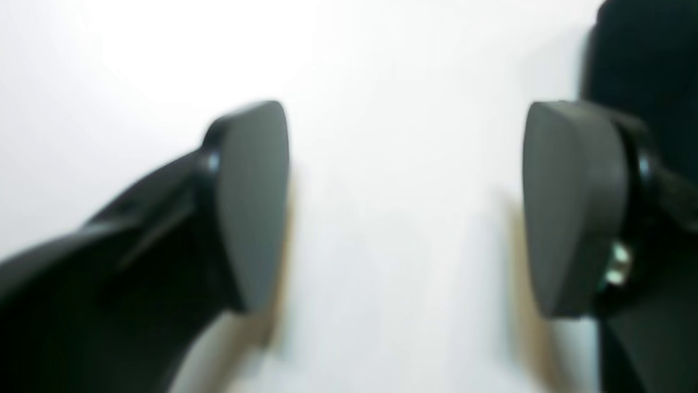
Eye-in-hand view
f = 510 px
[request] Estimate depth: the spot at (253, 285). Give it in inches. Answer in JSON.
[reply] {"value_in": 3.8}
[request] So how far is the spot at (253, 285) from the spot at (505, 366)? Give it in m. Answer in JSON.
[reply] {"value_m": 0.079}
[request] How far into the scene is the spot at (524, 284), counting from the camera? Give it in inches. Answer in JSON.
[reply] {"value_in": 5.5}
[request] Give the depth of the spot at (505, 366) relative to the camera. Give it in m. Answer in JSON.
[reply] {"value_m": 0.138}
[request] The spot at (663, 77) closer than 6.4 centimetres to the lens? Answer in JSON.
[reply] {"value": false}
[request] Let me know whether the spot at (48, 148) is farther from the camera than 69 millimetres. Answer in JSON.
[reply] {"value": true}
